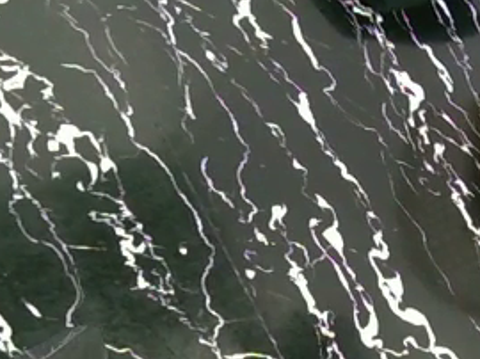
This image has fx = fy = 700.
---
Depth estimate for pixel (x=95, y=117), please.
47.2 cm
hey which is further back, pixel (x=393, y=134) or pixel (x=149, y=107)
Pixel (x=393, y=134)
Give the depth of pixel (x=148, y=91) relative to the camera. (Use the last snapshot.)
50.0 cm
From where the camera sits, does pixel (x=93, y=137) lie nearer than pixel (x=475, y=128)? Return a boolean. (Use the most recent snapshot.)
True
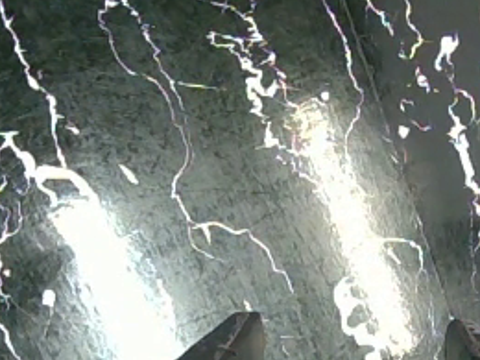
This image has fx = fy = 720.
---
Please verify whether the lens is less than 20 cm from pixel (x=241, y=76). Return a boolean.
False
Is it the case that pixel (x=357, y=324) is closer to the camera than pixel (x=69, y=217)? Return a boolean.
False
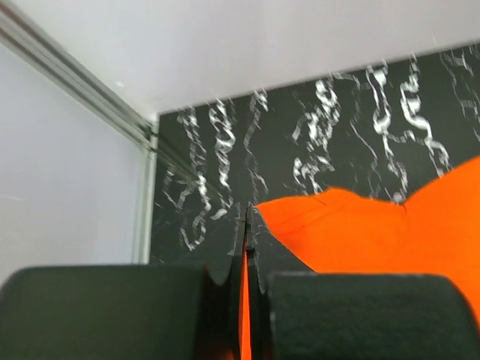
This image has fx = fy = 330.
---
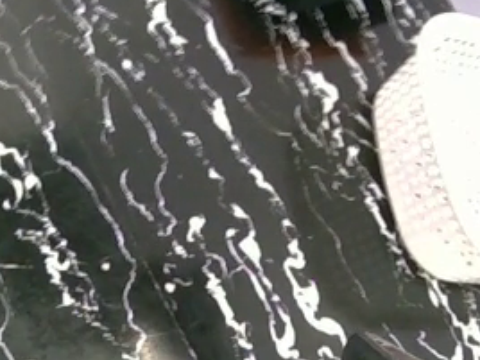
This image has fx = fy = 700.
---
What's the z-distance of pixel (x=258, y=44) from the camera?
62.2 cm
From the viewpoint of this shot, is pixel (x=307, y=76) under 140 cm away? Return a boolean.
True
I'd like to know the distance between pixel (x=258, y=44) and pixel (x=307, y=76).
5.4 cm
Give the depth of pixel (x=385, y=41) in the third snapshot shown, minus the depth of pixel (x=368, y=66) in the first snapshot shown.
-20.1 cm
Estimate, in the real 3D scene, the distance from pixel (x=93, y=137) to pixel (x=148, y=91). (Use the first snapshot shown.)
5.8 cm
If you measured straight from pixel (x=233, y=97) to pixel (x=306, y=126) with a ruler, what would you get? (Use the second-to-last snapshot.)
13.1 cm
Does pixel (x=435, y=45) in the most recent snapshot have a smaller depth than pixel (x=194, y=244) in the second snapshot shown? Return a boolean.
False
